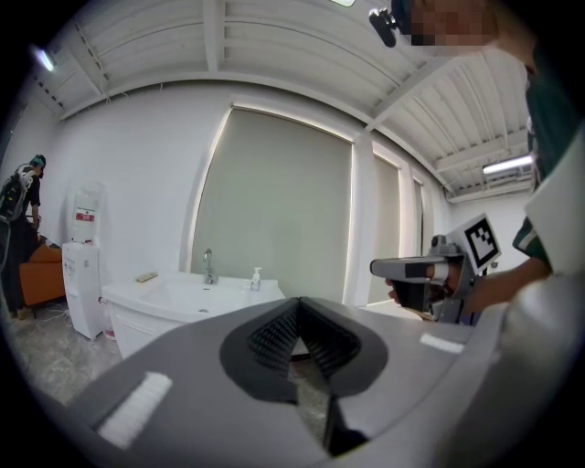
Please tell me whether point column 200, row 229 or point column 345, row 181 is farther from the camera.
Point column 345, row 181, I'd say.

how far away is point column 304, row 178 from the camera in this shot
I'd estimate 1375 mm.

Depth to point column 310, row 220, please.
1361 mm from the camera.

